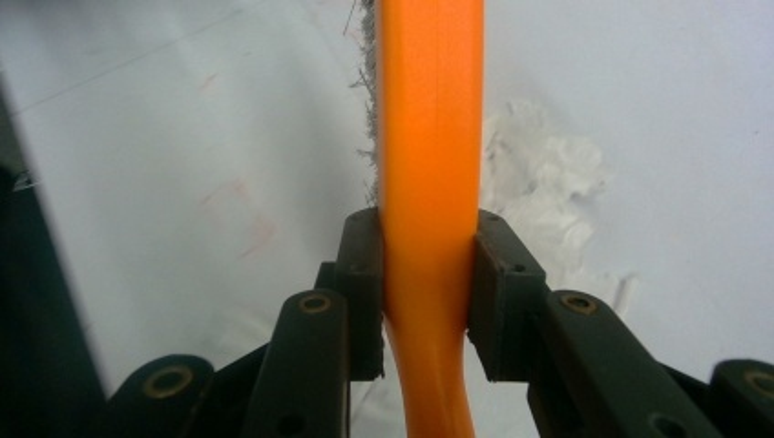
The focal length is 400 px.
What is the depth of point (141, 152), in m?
0.244
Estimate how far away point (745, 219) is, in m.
0.227
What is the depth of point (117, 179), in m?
0.240
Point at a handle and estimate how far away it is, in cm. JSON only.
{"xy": [429, 183], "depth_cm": 8.7}
